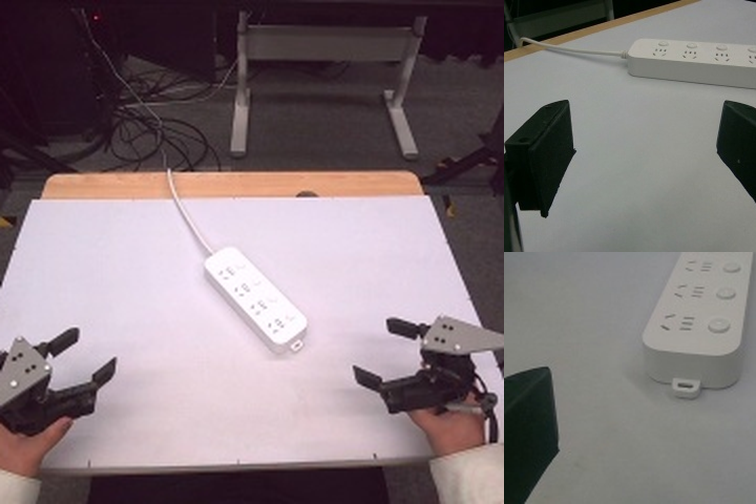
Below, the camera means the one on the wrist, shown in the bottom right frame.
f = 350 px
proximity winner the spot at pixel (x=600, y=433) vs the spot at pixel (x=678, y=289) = spot at pixel (x=600, y=433)
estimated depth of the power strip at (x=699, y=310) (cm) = 25
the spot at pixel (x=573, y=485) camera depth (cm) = 20
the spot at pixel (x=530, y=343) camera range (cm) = 30
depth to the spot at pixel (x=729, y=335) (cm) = 22
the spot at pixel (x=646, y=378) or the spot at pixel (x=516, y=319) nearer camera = spot at pixel (x=646, y=378)
